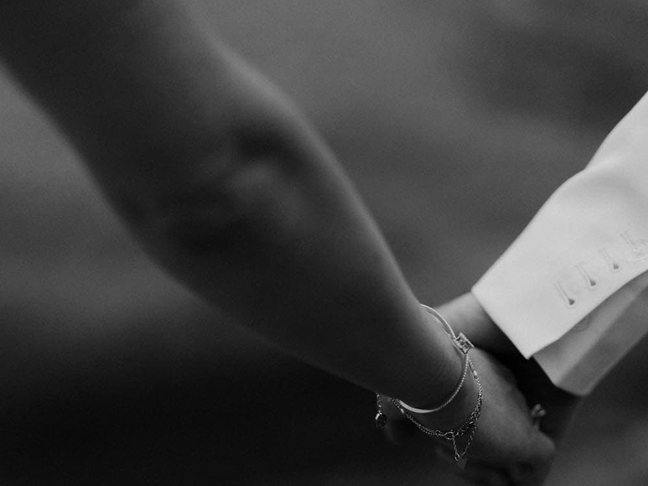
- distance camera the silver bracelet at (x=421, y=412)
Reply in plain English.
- From the lens, the silver bracelet at (x=421, y=412) is about 132 centimetres away.
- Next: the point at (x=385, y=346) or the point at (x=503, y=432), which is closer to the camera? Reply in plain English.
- The nearer to the camera, of the point at (x=385, y=346) and the point at (x=503, y=432), is the point at (x=385, y=346).
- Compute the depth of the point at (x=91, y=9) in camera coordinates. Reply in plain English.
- The point at (x=91, y=9) is at a depth of 101 centimetres.
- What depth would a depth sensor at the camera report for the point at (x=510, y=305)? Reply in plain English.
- Relative to the camera, the point at (x=510, y=305) sits at a depth of 139 centimetres.
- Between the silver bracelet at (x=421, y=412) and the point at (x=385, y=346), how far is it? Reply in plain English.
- Straight-line distance, the point at (x=385, y=346) to the silver bracelet at (x=421, y=412): 14 centimetres.
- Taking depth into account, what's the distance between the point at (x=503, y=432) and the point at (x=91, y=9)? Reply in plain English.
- The direct distance between the point at (x=503, y=432) and the point at (x=91, y=9) works out to 44 centimetres.
